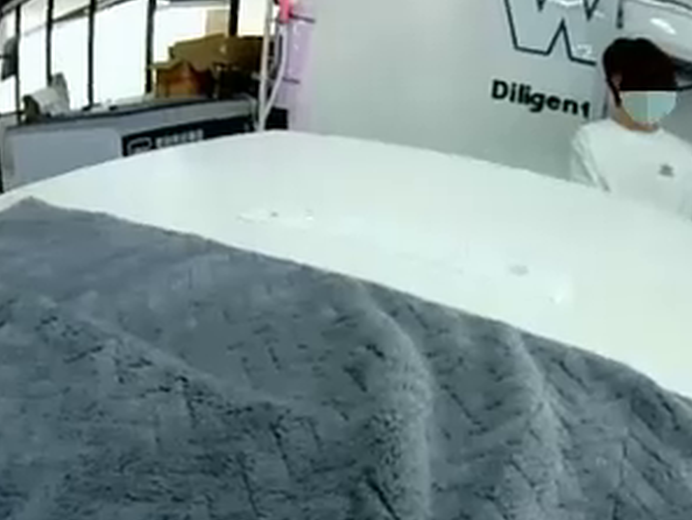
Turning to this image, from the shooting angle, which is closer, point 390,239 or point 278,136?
point 390,239

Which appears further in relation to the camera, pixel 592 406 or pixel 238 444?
pixel 592 406

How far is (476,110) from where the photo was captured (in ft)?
8.093

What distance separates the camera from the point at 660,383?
0.776 feet

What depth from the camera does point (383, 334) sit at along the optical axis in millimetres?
245

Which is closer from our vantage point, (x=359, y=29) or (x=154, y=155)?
(x=154, y=155)

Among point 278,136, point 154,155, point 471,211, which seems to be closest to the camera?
point 471,211

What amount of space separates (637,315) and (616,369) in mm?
118

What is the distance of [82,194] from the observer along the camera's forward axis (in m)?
0.565

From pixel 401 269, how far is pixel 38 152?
264.0 centimetres

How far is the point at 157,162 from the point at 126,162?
0.223ft

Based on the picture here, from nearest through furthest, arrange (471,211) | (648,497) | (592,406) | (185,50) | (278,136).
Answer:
(648,497), (592,406), (471,211), (278,136), (185,50)

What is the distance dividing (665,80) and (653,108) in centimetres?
9.8

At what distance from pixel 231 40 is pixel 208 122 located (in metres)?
0.791

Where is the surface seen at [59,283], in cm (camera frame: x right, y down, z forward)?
(-19.7, 0.7, 29.9)

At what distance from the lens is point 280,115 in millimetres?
2751

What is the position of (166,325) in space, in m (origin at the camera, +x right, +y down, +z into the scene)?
(-0.096, 0.032, 0.250)

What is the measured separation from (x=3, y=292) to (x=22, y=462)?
0.189 meters

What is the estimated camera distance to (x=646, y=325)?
1.006 feet

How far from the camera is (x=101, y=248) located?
362 millimetres

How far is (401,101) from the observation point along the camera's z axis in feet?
8.336

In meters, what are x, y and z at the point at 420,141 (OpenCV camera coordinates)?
(0.392, -0.651, 2.589)

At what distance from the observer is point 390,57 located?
2478 mm
